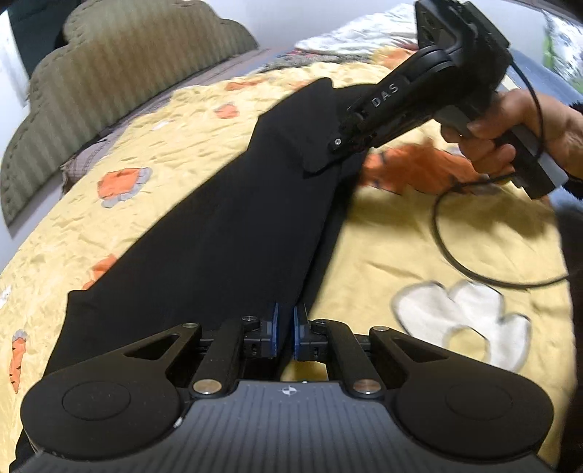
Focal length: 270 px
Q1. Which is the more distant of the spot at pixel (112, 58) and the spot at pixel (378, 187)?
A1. The spot at pixel (112, 58)

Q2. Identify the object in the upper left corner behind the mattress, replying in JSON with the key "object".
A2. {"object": "headboard"}

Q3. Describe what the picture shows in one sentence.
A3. A black garment lies on a yellow floral bedspread, with a black gripper at the bottom of the view and a person's hand holding another black gripper device at the upper right.

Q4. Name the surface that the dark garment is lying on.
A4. a bed

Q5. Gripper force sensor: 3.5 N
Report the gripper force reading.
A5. 3.5 N

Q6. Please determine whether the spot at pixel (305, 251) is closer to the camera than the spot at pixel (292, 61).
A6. Yes

